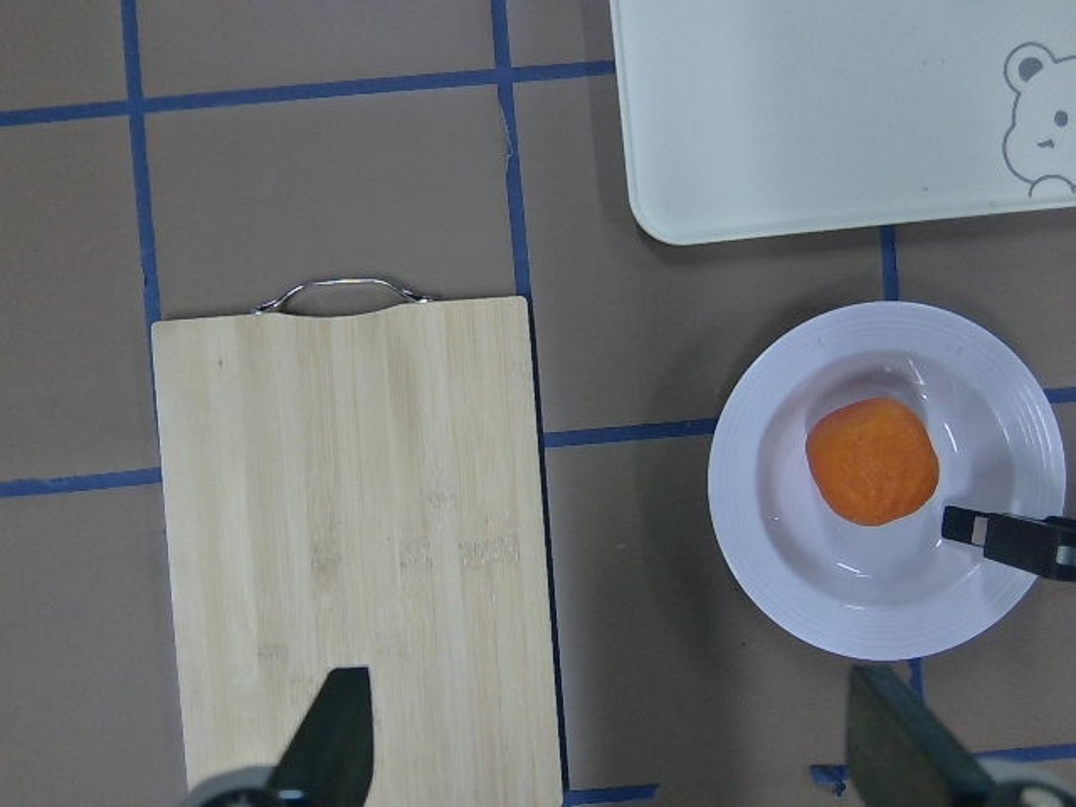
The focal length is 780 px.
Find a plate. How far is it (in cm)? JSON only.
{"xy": [886, 592], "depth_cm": 50.1}
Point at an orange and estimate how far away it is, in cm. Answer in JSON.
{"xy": [871, 458], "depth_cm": 45.1}
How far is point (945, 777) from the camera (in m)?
0.111
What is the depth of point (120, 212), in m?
0.511
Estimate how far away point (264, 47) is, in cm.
51.0
